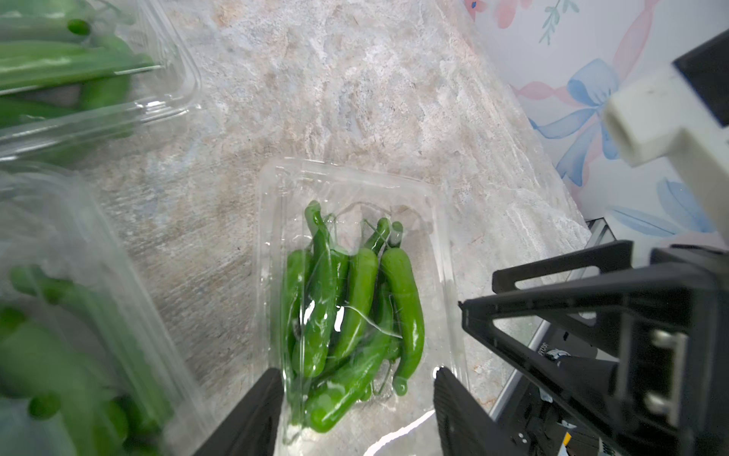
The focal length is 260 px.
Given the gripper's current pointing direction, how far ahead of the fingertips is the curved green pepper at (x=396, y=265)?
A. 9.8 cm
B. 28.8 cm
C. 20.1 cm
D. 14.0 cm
A
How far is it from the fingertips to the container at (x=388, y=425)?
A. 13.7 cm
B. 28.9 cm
A
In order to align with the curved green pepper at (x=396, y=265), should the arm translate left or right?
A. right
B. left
A
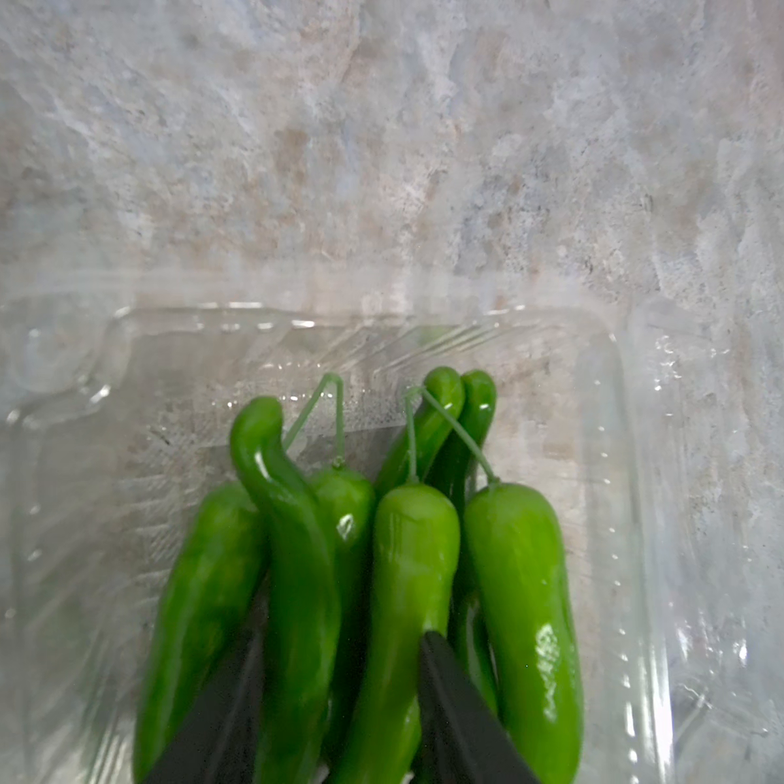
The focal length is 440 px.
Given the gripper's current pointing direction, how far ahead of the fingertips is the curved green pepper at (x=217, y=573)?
0.6 cm.
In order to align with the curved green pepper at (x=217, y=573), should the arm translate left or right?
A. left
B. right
A
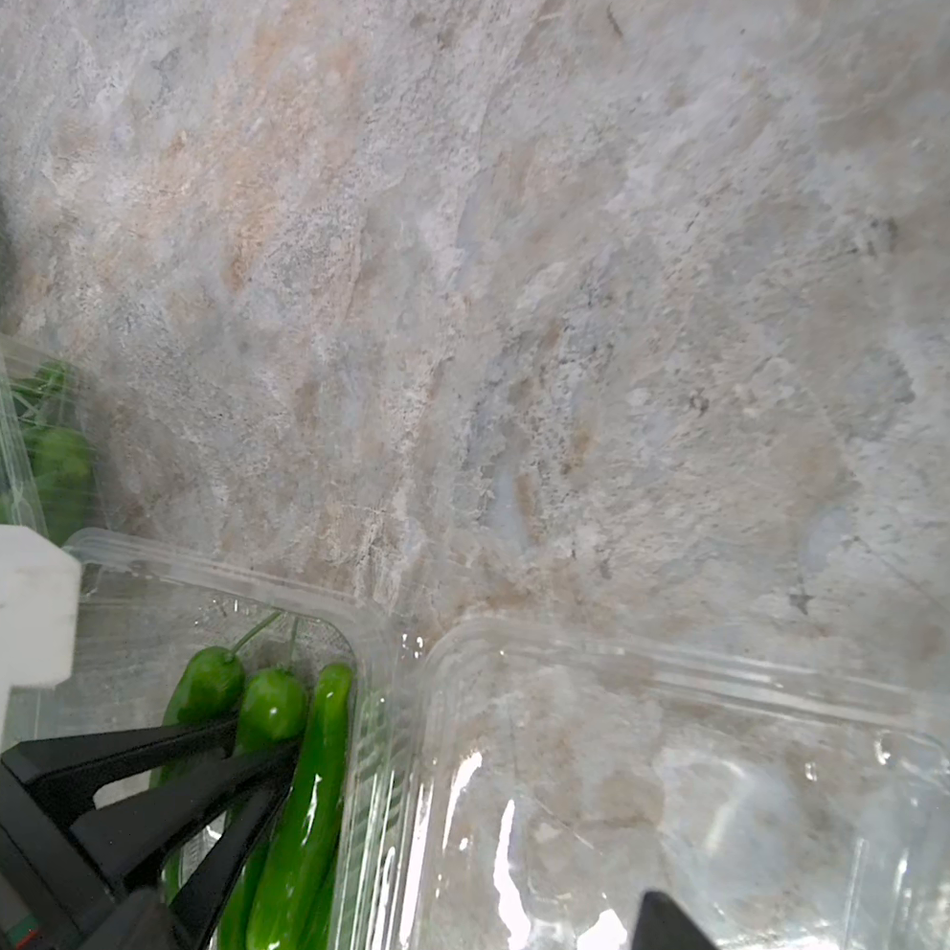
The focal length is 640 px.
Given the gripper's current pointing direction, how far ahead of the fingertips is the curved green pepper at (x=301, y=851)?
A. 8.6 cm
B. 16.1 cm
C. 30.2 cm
A
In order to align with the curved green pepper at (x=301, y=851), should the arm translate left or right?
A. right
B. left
B
